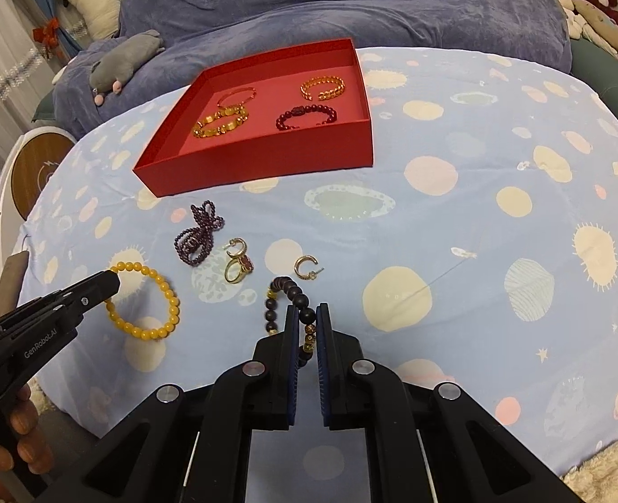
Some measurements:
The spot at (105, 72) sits 76 centimeters from the camera.
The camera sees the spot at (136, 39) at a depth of 83 centimeters.
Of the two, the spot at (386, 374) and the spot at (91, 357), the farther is the spot at (91, 357).
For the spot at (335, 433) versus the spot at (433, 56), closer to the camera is the spot at (335, 433).
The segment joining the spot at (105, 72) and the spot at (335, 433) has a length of 139 centimeters.
